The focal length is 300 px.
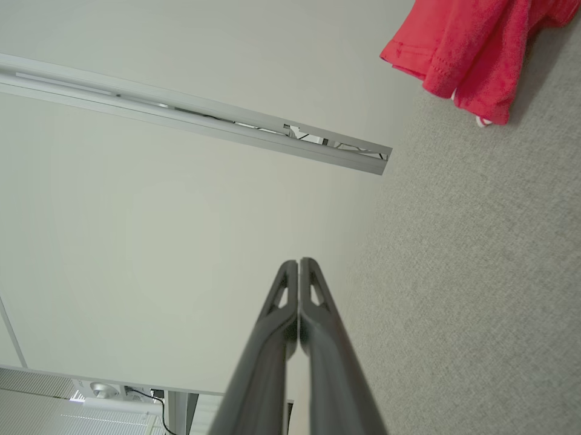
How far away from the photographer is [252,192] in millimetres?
742

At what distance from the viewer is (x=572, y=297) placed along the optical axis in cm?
12.8

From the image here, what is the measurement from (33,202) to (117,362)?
0.586 m

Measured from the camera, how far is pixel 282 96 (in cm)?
65.7

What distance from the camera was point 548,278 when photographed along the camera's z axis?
5.53 inches

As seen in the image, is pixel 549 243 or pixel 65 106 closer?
pixel 549 243

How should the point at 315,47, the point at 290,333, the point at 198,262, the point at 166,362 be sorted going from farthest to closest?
1. the point at 166,362
2. the point at 198,262
3. the point at 315,47
4. the point at 290,333

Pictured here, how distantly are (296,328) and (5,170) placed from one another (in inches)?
36.66

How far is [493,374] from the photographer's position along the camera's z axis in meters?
0.156

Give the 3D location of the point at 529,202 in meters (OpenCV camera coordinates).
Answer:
(0.133, -0.008, 0.163)

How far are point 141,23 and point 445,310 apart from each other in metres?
0.716

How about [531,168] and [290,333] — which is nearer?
[290,333]

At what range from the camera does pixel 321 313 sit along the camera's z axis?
0.077 meters

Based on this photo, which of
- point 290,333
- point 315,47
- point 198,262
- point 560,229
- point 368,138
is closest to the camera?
point 290,333

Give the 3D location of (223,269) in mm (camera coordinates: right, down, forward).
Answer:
(-192, 149, 837)

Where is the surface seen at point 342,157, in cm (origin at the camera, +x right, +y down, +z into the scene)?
(12.0, -14.0, 71.1)

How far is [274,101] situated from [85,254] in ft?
2.113

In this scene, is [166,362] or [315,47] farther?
[166,362]

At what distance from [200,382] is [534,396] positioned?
1.125m

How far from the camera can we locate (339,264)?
82.5cm

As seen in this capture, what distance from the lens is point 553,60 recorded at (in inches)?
6.68

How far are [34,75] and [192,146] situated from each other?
33.4 cm

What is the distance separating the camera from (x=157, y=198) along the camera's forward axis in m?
0.746
